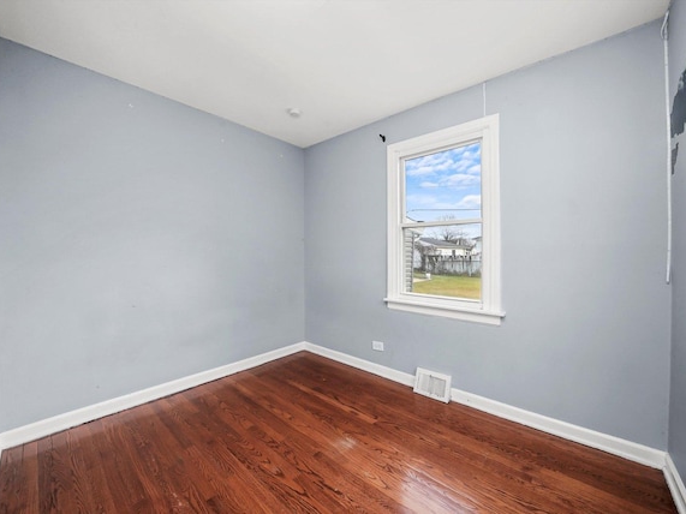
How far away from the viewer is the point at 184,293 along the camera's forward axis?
2.69 metres

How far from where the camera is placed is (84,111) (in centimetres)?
218

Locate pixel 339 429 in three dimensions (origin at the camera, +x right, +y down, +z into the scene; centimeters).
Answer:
(-2, 125, 204)

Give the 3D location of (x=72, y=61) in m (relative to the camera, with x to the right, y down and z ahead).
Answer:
(-1.96, -1.42, 2.11)

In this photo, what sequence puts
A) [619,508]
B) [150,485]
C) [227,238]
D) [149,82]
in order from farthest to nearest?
[227,238] → [149,82] → [150,485] → [619,508]

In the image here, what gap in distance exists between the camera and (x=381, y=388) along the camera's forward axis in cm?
264

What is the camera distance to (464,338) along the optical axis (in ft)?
7.69

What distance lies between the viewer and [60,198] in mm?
2081

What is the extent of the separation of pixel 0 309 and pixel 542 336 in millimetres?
3635

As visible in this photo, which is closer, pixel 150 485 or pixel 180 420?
pixel 150 485

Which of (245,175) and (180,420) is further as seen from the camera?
(245,175)

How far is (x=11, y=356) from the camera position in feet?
6.28

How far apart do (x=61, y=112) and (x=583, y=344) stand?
3.98m

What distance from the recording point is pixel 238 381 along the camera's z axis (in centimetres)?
283

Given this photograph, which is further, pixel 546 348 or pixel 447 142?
pixel 447 142

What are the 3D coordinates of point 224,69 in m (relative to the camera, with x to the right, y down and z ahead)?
(-0.90, -1.43, 2.17)

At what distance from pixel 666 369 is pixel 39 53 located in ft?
14.7

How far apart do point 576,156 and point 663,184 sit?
1.55ft

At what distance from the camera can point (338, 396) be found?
2501 millimetres

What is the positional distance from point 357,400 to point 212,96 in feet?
9.79

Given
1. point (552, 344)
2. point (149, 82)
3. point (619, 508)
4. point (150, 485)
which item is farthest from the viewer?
point (149, 82)

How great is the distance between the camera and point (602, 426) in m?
1.75

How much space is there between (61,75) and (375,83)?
2302 millimetres
